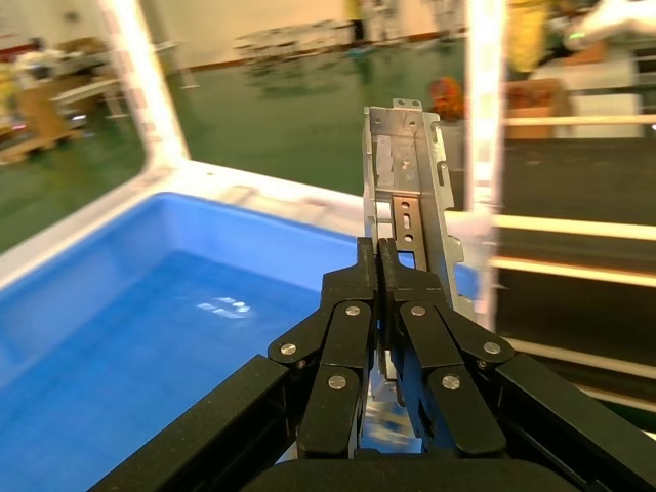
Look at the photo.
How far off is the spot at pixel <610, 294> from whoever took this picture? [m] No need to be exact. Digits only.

1.34

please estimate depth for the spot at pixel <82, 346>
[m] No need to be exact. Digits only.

0.41

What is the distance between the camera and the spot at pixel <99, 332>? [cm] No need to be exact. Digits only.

43

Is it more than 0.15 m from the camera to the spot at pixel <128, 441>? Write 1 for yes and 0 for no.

1

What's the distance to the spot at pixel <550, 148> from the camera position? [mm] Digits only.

1391

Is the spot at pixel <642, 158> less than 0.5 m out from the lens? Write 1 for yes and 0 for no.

0

